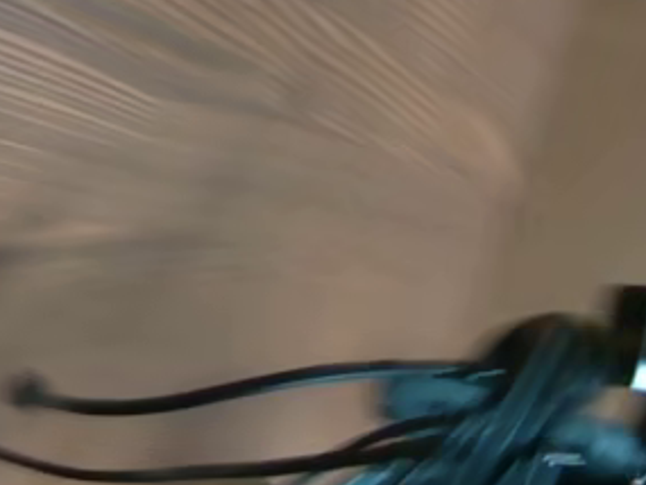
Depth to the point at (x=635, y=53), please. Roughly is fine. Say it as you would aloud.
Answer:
Eighty-nine centimetres
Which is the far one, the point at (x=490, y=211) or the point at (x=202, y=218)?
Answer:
The point at (x=490, y=211)
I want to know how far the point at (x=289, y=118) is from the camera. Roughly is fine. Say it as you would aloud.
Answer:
Forty-nine centimetres
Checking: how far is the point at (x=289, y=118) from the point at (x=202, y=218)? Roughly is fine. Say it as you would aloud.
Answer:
Ten centimetres
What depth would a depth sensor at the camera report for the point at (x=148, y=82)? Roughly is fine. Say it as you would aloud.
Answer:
Thirty-eight centimetres
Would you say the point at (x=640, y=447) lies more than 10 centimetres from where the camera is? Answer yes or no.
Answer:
Yes
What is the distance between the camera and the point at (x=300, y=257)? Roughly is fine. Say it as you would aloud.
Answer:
Fifty-six centimetres
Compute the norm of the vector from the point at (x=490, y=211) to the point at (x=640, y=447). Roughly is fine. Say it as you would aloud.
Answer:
Sixty-four centimetres
